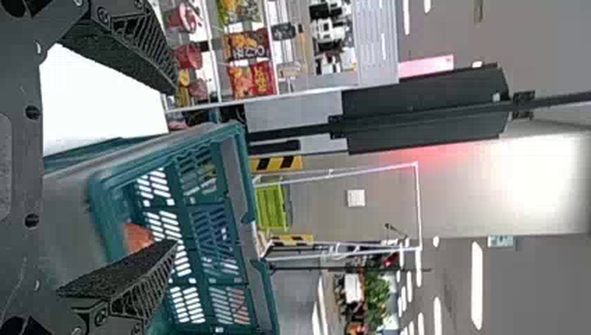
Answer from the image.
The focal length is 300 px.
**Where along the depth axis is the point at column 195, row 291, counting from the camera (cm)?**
I'd estimate 60.8 centimeters.

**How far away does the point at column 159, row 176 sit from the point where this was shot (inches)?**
21.4 inches, roughly.

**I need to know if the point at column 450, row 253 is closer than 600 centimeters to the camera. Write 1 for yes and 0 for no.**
1

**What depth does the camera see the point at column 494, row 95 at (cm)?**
The camera is 127.7 centimeters from the point at column 494, row 95.

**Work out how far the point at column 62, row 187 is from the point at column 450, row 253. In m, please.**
I get 4.881 meters.

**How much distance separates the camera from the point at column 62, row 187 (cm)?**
Depth: 22.3 centimeters.

